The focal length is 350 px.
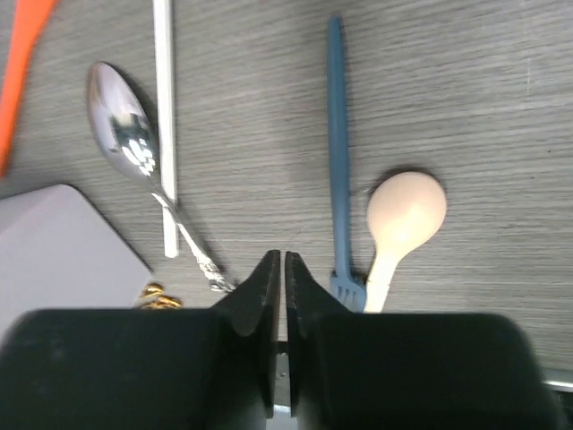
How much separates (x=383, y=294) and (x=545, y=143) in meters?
0.108

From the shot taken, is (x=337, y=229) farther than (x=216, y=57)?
Yes

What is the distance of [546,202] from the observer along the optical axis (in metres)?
0.143

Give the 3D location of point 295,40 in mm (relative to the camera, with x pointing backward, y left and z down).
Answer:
(-126, -3, -63)

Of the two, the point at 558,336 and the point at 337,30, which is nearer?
the point at 337,30

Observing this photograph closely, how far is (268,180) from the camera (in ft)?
0.567

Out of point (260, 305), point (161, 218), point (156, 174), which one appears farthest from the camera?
point (161, 218)

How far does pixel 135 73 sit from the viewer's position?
151 mm

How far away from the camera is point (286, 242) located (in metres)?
0.200

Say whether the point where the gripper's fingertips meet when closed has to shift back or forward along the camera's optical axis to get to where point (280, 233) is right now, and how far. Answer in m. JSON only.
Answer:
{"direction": "forward", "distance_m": 0.046}

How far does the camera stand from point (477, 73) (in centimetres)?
11.8

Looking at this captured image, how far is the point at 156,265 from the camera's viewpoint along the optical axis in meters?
0.253

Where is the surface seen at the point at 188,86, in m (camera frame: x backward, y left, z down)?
(-0.149, 0.042, -0.055)

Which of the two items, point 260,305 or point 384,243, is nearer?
point 260,305

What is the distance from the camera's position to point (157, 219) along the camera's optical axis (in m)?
0.216

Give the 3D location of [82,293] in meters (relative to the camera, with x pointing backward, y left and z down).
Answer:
(-0.209, 0.124, 0.047)

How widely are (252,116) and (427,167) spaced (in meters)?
0.077

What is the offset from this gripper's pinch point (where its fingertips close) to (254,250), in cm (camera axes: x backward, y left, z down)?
(-6.3, 1.7, 0.4)

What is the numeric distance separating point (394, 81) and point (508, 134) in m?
0.047

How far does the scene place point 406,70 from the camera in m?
0.123

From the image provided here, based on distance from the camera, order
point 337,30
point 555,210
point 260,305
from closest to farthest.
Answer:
point 260,305
point 337,30
point 555,210

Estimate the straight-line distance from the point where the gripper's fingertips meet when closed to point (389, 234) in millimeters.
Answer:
49

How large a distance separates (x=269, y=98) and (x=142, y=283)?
173mm

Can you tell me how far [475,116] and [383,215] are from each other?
52 mm

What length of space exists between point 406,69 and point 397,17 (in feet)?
0.057

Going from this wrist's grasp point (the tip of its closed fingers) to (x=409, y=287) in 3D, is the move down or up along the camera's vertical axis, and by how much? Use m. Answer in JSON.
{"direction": "down", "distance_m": 0.023}

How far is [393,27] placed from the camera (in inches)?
4.52
